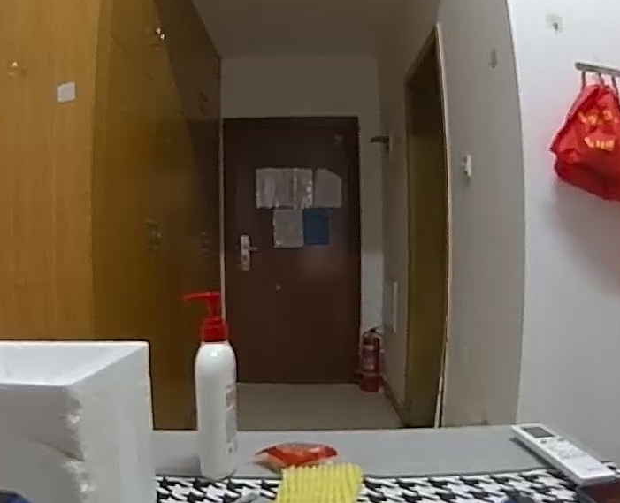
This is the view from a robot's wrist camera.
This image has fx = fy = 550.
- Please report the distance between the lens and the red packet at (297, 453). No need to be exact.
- 0.6 metres, roughly.
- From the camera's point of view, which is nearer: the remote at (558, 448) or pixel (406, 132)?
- Closer: the remote at (558, 448)
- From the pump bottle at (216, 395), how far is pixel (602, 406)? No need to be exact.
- 1.4 metres or so.
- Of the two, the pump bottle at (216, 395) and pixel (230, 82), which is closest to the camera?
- The pump bottle at (216, 395) is closer to the camera.
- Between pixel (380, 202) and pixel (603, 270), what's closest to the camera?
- The nearer one is pixel (603, 270).
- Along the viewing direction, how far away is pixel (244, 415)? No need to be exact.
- 3.2 metres.
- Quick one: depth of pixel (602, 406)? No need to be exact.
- Roughly 1.4 metres.
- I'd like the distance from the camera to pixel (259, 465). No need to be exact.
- I'd say 0.6 metres.
